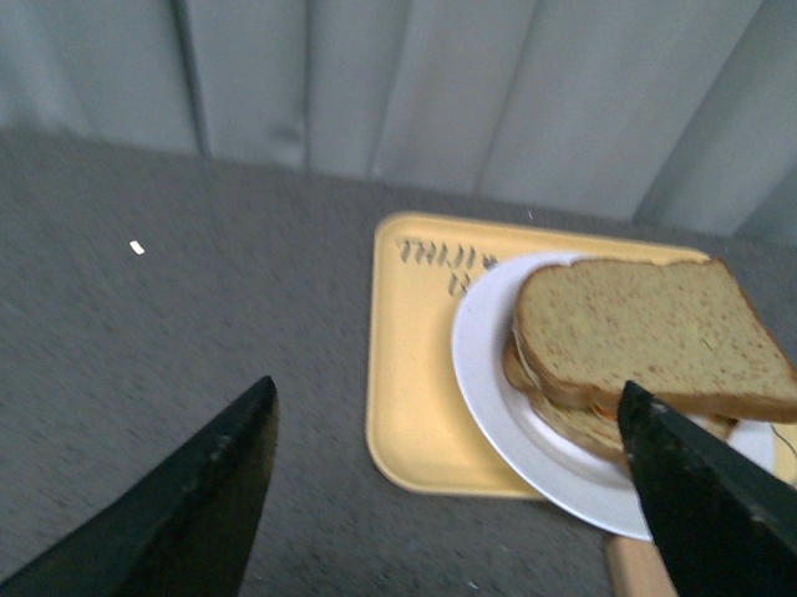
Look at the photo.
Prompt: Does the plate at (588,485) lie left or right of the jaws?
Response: right

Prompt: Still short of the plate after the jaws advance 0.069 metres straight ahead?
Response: yes

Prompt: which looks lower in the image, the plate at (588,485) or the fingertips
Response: the plate at (588,485)

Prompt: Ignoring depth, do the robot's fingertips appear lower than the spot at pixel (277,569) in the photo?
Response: no

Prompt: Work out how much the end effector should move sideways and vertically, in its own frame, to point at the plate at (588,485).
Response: right by 0.096 metres and down by 0.157 metres

